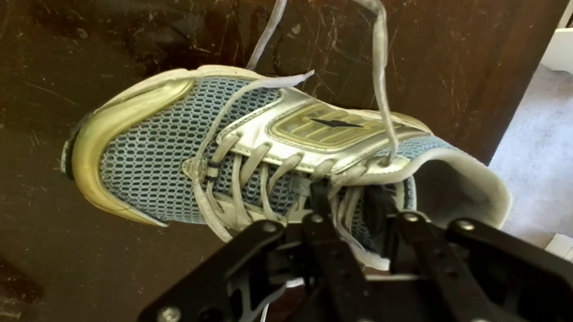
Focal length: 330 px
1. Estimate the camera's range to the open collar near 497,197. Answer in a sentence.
In this image, the depth of the open collar near 497,197 is roughly 20.6 cm.
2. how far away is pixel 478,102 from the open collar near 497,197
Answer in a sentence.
The distance separating the open collar near 497,197 and pixel 478,102 is roughly 12.9 cm.
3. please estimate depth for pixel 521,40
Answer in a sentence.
The depth of pixel 521,40 is 29.3 cm.
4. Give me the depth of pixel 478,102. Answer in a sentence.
The scene depth at pixel 478,102 is 30.1 cm.
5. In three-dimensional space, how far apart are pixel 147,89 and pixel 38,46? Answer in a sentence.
The 3D distance between pixel 147,89 and pixel 38,46 comes to 8.4 cm.
